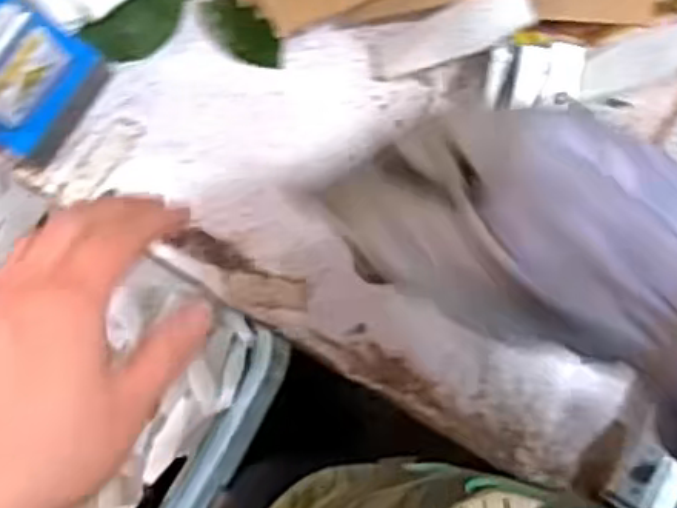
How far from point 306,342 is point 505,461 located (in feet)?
0.387

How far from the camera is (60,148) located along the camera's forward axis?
48.7cm

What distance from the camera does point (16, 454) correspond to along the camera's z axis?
0.320 m

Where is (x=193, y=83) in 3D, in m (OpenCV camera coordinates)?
(-0.075, -0.090, 0.491)

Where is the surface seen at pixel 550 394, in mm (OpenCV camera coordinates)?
(111, 72, 502)

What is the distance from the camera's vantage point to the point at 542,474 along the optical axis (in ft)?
1.639

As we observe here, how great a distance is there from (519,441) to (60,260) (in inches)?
10.32

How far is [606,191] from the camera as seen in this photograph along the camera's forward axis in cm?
29.0

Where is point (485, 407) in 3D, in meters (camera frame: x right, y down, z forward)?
(0.076, 0.076, 0.493)

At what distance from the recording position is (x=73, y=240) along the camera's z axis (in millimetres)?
353

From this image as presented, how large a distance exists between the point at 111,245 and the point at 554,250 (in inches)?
6.47

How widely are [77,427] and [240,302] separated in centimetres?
16.3

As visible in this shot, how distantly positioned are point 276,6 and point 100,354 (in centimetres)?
19.7

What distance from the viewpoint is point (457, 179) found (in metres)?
0.310

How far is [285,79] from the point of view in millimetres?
498

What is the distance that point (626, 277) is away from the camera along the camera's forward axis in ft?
0.936

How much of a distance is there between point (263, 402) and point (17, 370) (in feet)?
2.062

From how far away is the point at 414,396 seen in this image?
1.614 ft
